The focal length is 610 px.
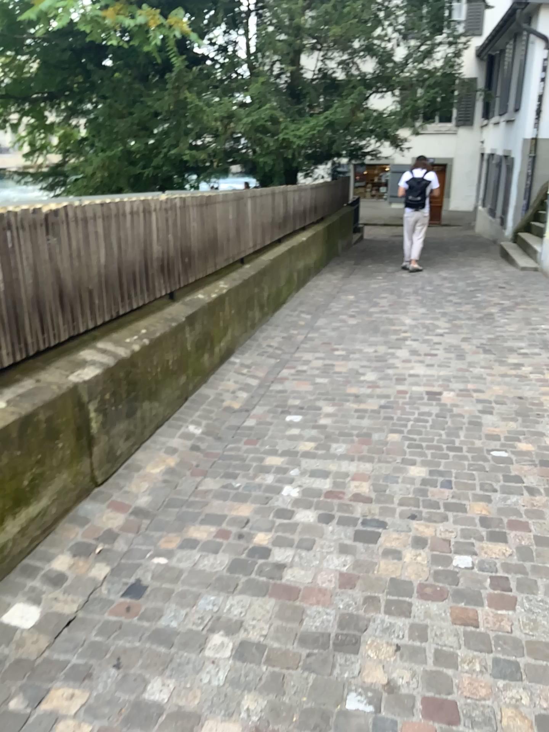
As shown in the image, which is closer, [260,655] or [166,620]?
[260,655]

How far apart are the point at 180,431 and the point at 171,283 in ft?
3.43

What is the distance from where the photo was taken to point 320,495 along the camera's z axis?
2816 mm

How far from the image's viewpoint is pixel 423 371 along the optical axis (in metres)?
4.59

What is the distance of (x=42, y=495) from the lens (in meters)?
2.38

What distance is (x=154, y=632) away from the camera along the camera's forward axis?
1968 mm

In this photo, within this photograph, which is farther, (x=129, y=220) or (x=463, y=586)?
(x=129, y=220)

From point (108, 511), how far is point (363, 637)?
126 centimetres

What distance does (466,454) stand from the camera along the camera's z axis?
317cm

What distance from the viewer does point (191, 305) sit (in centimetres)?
414

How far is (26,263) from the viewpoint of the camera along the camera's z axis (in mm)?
2402

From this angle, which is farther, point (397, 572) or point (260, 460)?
point (260, 460)

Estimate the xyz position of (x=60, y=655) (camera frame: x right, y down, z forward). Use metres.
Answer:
(-0.65, 0.91, 1.87)

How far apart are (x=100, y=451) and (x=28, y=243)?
3.27 feet

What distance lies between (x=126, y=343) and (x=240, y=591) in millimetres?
1481

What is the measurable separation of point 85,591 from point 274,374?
8.61ft

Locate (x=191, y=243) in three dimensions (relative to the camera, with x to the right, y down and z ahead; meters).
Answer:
(-0.59, -0.83, 4.39)

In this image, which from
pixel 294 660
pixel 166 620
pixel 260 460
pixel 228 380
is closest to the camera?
pixel 294 660

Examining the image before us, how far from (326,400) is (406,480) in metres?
1.19

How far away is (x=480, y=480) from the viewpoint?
2889 mm

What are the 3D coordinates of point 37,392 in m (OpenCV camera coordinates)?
(-0.93, 0.13, 2.40)

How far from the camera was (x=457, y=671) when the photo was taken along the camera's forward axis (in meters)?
1.78

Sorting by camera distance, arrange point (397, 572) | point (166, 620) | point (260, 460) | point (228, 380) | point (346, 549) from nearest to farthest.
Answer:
point (166, 620), point (397, 572), point (346, 549), point (260, 460), point (228, 380)
